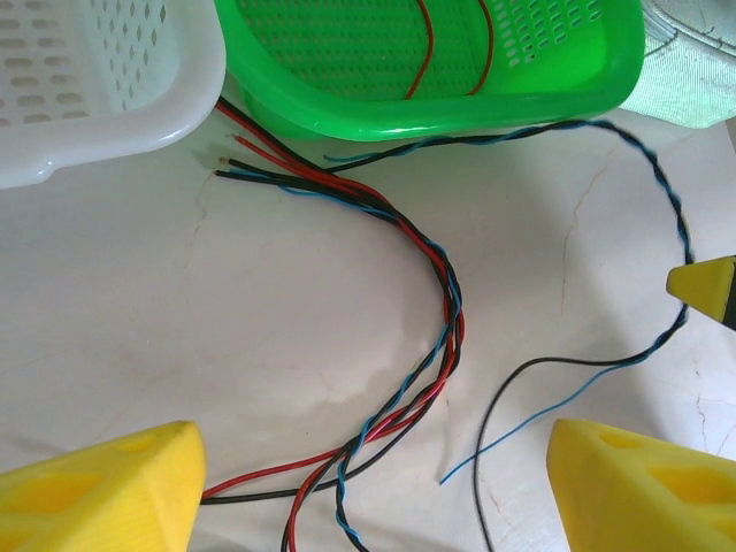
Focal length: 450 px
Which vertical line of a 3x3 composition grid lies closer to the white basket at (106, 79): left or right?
Left
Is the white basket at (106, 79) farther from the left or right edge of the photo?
Right
